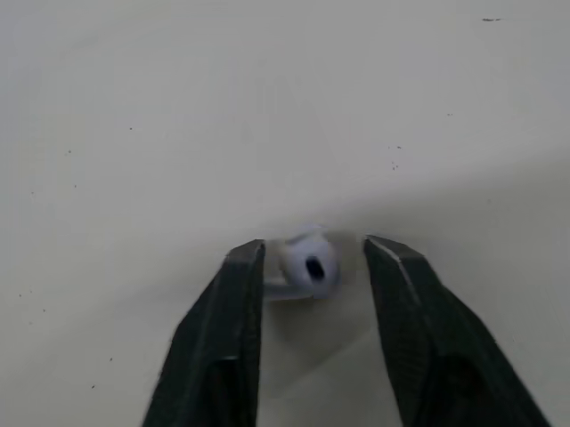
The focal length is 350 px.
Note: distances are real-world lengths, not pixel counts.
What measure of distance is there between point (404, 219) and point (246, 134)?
6.3 cm

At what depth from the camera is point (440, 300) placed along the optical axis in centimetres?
6.6

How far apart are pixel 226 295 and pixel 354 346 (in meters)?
0.04

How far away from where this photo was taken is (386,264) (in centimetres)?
8.2

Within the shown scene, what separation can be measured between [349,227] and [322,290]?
0.076 ft

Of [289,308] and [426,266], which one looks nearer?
[426,266]

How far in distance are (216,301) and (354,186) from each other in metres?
0.06

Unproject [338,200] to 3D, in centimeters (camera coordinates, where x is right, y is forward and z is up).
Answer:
(1.7, 11.1, 0.4)

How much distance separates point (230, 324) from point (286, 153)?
0.07 meters

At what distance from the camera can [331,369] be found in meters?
0.09

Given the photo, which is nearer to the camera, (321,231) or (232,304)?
(232,304)

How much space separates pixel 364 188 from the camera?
4.37 inches

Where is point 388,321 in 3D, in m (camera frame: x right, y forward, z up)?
(0.024, 0.080, -0.025)

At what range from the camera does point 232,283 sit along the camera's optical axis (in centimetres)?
7.2

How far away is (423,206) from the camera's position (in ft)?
0.36

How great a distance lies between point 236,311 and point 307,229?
48 millimetres

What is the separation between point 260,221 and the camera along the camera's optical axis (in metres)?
0.11

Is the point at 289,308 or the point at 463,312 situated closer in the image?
the point at 463,312

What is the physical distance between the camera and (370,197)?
0.361 feet

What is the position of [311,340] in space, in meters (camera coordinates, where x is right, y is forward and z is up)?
(0.007, 0.096, -0.035)

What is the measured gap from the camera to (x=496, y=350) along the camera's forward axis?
63 millimetres
